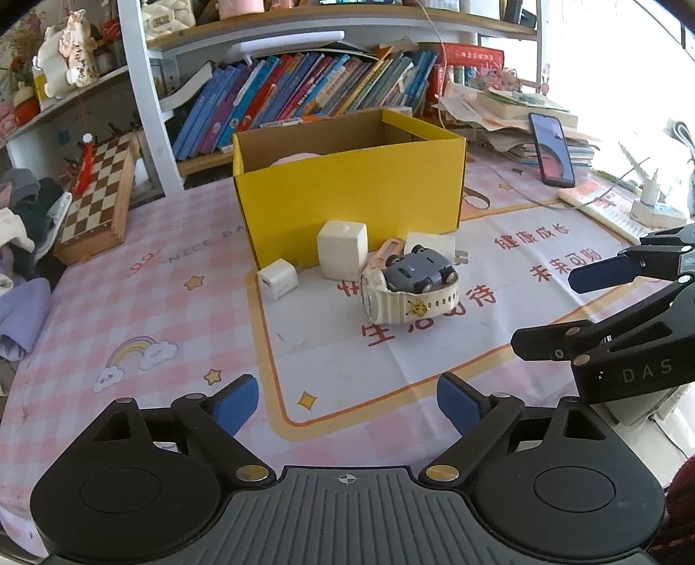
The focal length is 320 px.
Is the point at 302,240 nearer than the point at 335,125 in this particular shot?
Yes

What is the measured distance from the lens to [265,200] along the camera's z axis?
275 mm

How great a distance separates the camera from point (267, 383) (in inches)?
9.41

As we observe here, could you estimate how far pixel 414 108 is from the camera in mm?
685

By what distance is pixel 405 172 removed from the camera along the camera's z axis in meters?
0.301

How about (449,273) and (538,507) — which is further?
(449,273)

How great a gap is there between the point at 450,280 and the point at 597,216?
1.145 ft

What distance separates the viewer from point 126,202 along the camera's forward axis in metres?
0.466

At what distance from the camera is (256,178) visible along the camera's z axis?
10.16 inches

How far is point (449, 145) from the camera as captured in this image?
29.4 centimetres

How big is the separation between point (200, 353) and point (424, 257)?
0.698 feet

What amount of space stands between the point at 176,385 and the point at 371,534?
0.249 meters

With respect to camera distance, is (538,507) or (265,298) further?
(265,298)

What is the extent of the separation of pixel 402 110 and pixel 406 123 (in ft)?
1.016

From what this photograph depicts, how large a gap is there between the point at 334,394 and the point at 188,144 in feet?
2.099

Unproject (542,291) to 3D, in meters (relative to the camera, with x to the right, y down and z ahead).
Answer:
(0.197, -0.008, 0.287)

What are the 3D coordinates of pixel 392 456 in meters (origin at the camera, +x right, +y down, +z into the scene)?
(0.028, 0.101, 0.190)

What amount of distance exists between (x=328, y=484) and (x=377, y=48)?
0.874 m

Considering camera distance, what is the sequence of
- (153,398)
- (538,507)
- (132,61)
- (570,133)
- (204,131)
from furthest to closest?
(204,131) → (570,133) → (132,61) → (153,398) → (538,507)

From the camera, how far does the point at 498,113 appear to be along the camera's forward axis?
20.88 inches

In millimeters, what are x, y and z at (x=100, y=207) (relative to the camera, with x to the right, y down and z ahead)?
(-425, -158, 418)

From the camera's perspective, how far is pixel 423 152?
0.955ft

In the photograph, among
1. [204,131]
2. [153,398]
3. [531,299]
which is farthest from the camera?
[204,131]
